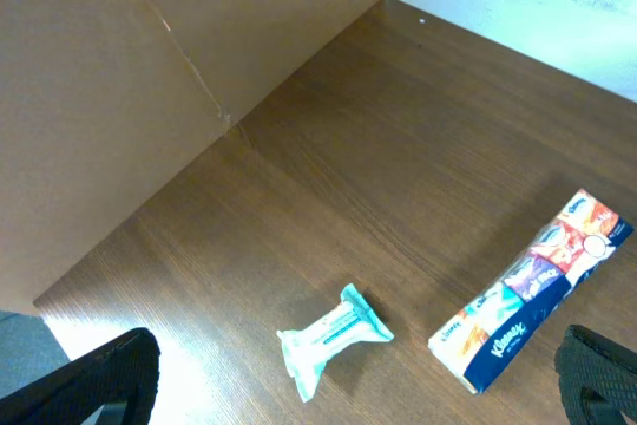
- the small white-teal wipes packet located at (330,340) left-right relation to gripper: left
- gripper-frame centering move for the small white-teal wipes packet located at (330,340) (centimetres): left 4.7, then down 24.6
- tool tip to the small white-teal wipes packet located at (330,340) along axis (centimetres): 25.3
